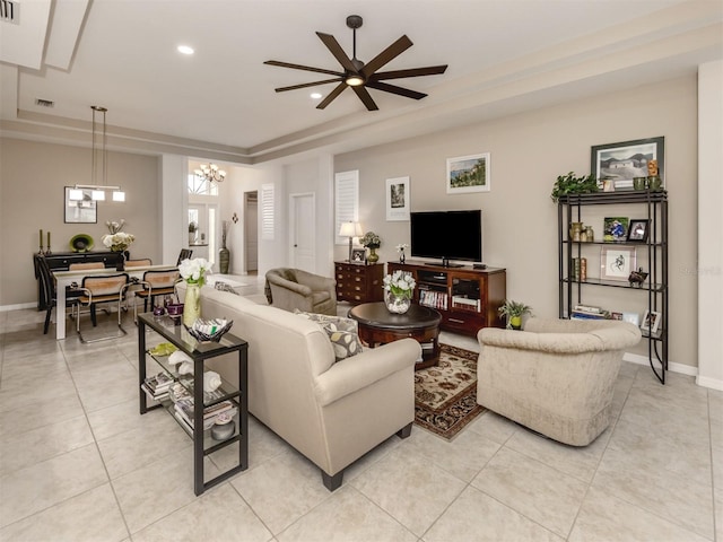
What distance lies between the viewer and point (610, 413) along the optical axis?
2652mm

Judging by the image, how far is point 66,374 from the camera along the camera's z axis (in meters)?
3.44

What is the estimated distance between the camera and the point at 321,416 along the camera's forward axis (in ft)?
6.04

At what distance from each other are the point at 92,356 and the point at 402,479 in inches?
143

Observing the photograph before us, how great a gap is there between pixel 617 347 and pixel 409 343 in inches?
45.7

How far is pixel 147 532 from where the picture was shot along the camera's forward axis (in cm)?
166

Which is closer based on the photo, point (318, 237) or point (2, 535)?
point (2, 535)

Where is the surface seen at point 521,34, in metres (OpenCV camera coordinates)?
(1.40, -2.07, 3.24)

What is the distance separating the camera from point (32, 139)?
19.9ft

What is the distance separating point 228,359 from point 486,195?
373cm

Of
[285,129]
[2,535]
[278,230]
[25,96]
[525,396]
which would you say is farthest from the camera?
[278,230]

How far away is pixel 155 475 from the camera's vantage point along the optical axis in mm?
2055

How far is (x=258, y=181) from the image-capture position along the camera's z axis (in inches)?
368

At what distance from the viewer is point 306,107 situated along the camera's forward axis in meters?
5.25

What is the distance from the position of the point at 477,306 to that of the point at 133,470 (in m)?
3.65

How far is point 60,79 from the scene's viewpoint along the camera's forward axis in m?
4.28

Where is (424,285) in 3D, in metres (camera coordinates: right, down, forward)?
(0.85, 0.19, 5.05)

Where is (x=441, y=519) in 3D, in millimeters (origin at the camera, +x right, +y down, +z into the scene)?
(372, 1163, 1733)

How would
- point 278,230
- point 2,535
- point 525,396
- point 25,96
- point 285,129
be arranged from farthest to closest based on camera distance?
point 278,230
point 285,129
point 25,96
point 525,396
point 2,535

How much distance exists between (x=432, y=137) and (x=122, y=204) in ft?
19.3

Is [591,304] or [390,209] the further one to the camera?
[390,209]

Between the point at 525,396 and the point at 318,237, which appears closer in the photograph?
the point at 525,396

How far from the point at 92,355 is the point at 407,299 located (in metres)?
3.40
